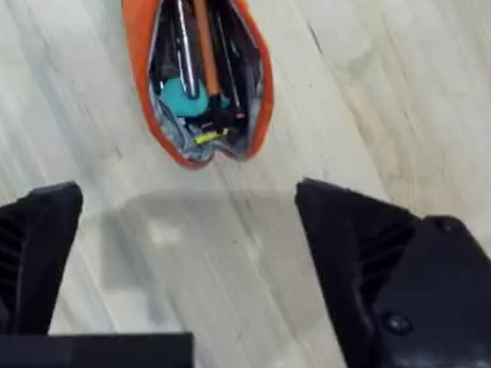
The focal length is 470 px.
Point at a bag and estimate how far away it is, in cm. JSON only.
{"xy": [196, 46], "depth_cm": 40.3}
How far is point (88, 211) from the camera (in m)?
0.434
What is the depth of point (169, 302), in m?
0.437
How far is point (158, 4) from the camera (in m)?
0.340
